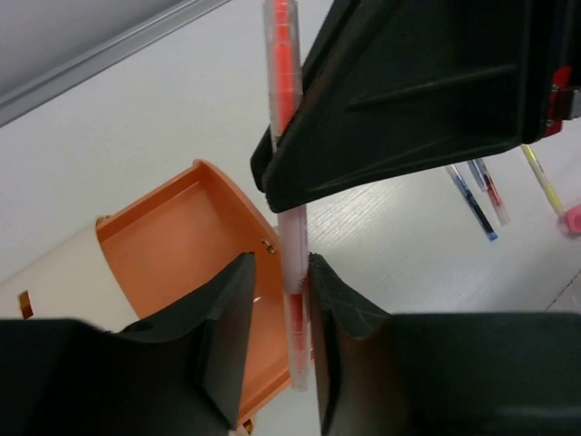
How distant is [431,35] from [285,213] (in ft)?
0.216

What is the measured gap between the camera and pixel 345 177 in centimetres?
10.8

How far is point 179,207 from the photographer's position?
0.309 meters

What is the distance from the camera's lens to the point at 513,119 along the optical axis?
0.341ft

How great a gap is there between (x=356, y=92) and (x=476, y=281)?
507mm

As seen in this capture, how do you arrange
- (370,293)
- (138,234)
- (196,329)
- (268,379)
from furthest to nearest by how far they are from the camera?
1. (370,293)
2. (138,234)
3. (268,379)
4. (196,329)

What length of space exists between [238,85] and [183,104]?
3.47 inches

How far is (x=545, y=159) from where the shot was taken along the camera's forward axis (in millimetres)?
589

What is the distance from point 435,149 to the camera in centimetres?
11.2

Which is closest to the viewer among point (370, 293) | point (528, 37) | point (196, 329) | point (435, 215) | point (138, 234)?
point (196, 329)

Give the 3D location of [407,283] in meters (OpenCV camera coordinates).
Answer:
(0.161, 0.094, 0.506)

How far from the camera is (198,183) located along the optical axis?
0.315m

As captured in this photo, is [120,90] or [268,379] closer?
[268,379]

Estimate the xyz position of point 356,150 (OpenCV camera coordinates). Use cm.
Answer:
(1.9, -2.0, 10.6)

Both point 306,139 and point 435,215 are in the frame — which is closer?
point 306,139

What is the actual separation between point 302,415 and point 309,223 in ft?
0.819

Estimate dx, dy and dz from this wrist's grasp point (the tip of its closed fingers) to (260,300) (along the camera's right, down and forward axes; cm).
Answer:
(-2.1, 4.9, 14.6)

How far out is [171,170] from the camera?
50.5 centimetres

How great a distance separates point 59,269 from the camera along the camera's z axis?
0.782ft

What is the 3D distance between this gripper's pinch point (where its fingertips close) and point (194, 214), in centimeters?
18.0

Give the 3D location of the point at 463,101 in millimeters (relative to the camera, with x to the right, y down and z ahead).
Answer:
(53, -36, 110)

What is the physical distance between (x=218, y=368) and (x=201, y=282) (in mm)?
214

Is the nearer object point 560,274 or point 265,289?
point 265,289

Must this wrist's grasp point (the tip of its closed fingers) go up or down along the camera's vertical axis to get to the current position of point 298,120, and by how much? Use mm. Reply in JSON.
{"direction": "up", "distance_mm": 46}

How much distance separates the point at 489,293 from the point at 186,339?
555 mm

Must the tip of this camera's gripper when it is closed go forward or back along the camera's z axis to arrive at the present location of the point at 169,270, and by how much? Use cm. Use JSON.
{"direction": "forward", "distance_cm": 14.4}

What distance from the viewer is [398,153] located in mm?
111
